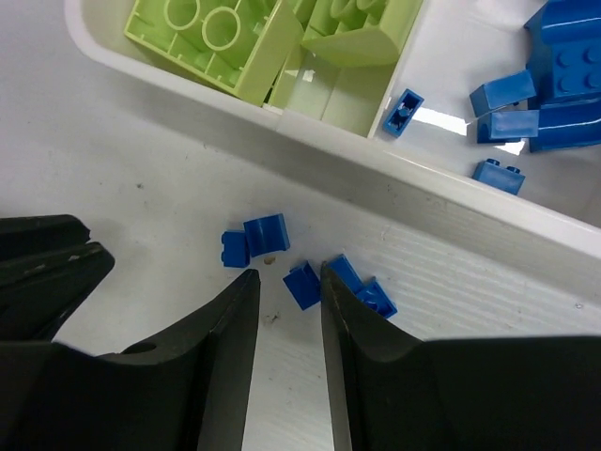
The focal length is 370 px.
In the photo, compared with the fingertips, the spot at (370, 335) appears lower.
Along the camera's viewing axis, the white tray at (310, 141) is 9.6 centimetres out.
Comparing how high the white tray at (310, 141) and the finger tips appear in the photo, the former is higher.
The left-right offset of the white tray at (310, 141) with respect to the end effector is 0.7 centimetres right.
